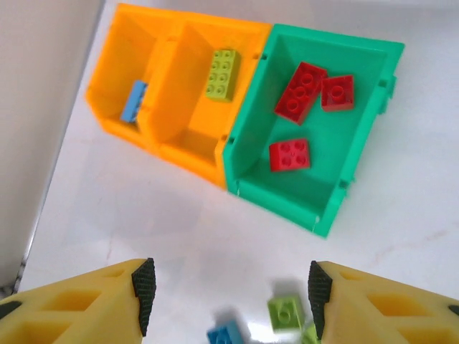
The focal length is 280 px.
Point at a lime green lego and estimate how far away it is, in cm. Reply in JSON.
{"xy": [220, 86], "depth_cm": 35.9}
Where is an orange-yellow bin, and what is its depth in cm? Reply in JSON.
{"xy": [163, 57], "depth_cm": 33.7}
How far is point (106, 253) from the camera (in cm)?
45.2
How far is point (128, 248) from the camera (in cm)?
43.2
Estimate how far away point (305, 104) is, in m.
0.312
